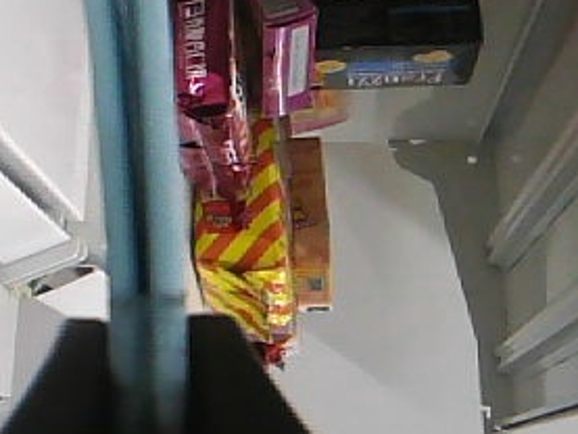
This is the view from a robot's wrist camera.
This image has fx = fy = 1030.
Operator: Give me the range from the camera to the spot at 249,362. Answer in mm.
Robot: ~109 mm
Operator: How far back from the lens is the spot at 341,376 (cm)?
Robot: ~127.8 cm
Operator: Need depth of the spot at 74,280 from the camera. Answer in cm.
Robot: ~40.2 cm
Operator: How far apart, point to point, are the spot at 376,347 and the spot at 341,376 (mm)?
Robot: ~55 mm
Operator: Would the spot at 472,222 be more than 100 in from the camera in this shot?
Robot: no
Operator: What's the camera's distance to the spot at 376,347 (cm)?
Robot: ~127.7 cm
